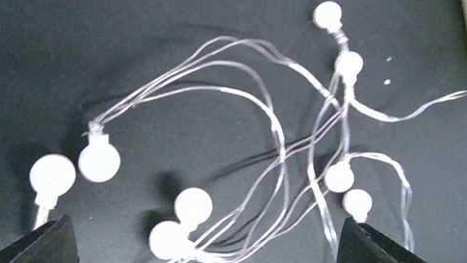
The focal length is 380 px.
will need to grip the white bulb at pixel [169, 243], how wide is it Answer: Approx. 1.6 centimeters
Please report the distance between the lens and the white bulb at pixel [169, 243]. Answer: Approx. 15.9 centimeters
